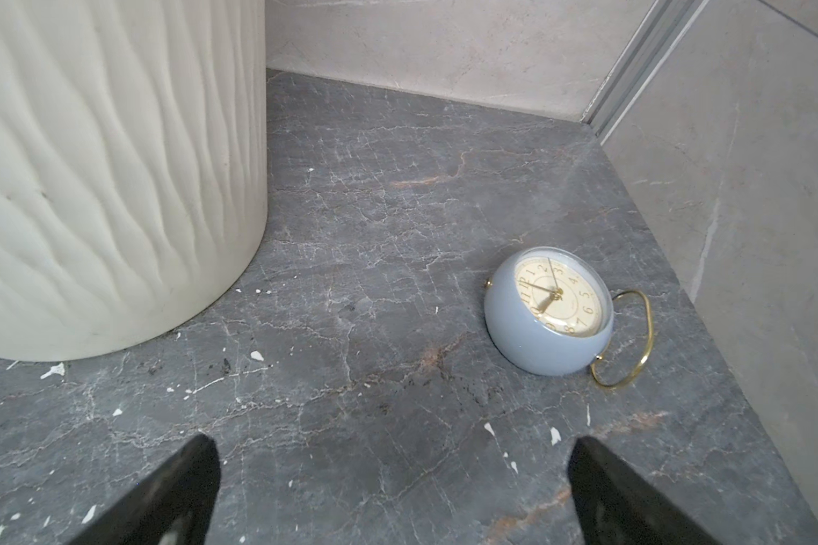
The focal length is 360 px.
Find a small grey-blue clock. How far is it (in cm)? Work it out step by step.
Position in the image: (549, 299)
Endpoints: (537, 373), (594, 271)
Apparent size = √((594 - 537)² + (373 - 271)²) = 117 px
Real size ≈ 8.3 cm
Distance = focal length · real size / apparent size = 360 · 8.3 / 117 = 25.5 cm
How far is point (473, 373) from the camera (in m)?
0.262
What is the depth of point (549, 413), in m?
0.255
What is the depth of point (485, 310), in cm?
28.4
